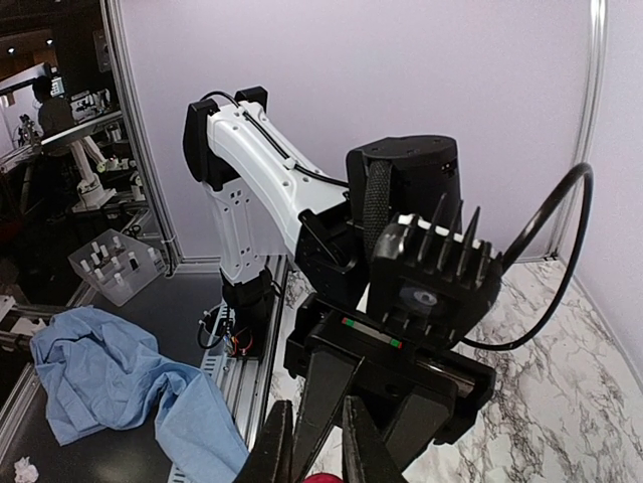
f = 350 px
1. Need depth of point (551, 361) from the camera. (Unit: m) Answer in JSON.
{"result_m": 0.512}
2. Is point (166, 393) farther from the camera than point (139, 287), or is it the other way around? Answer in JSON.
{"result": "point (139, 287)"}
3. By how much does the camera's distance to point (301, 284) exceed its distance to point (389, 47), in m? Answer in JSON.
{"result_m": 0.182}
